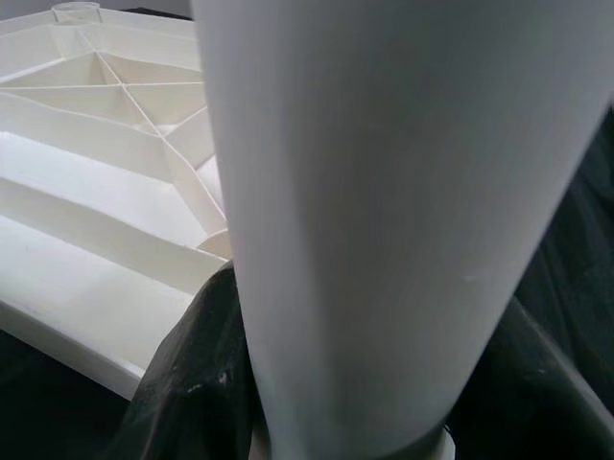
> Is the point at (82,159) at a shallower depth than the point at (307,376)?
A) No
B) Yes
A
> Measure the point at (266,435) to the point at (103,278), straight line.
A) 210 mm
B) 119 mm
B
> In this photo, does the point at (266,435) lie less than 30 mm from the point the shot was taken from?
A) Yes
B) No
B
